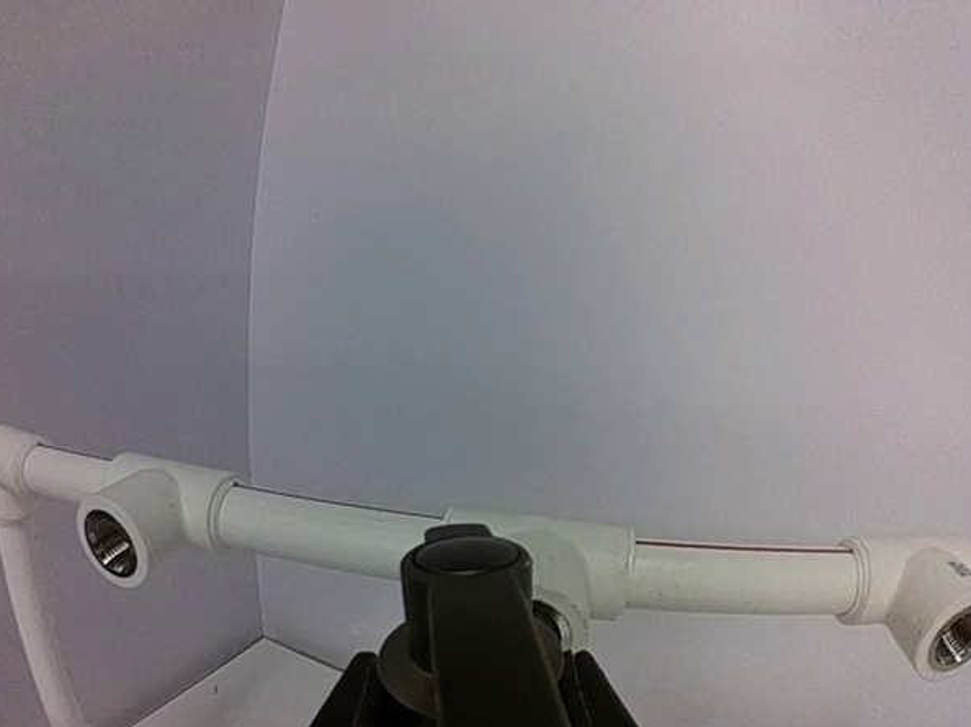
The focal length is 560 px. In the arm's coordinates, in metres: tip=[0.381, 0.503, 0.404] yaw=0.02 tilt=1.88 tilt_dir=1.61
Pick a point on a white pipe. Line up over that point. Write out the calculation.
White pipe: at (18, 546)
Going straight down, the gripper lands at: (476, 679)
Gap right in the image ≈ -0.246 m
Gap up in the image ≈ 0.129 m
Image right, in the arm's axes = (cos(yaw), sin(yaw)) = (cos(0.02), sin(0.02)) = (1.000, 0.020)
Image up, in the arm's axes = (-sin(yaw), cos(yaw)) = (-0.020, 1.000)
Move = gap right × image right + gap up × image up = -0.246 × (1.000, 0.020) + 0.129 × (-0.020, 1.000) = (-0.249, 0.124) m
New position = tip + move = (0.381, 0.503) + (-0.249, 0.124) = (0.132, 0.627) m
Distance to move = √((-0.249)² + 0.124²) = 0.278 m
Already lined up (within 0.02 m)? 0.278 ≥ 0.02, so no
